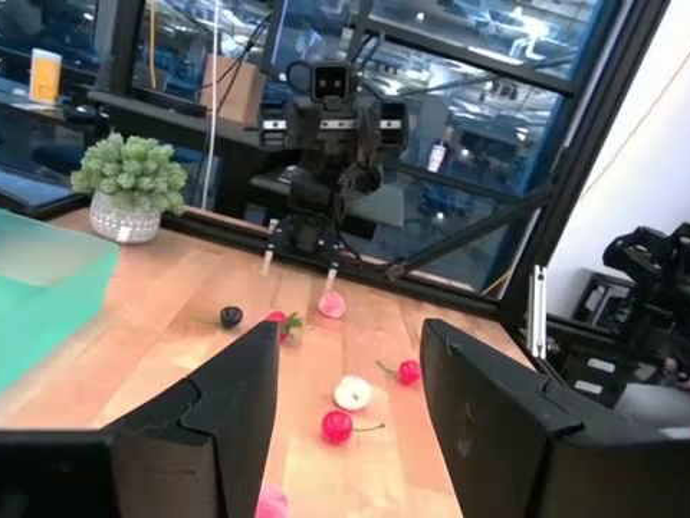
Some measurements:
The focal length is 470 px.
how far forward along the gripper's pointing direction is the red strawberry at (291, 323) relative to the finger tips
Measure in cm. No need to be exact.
37
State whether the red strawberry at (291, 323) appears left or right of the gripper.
left
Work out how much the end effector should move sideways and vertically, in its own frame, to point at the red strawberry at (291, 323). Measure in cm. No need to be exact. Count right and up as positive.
(-3, -18)
